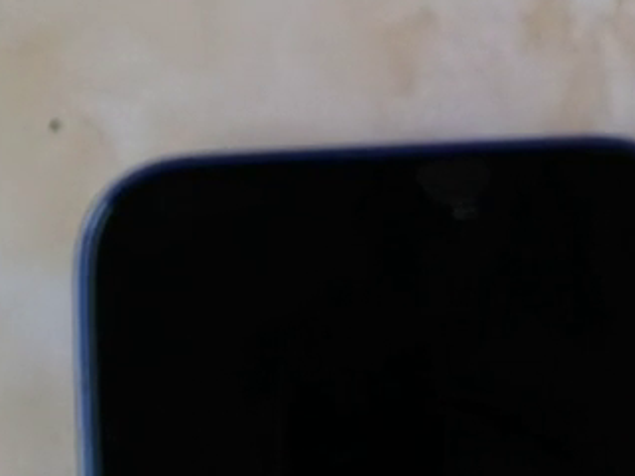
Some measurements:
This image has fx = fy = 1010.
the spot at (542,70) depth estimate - 0.12 m
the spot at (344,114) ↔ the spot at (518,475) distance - 0.05 m
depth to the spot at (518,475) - 0.11 m
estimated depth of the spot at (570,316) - 0.11 m
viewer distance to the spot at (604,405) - 0.11 m
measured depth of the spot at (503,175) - 0.11 m
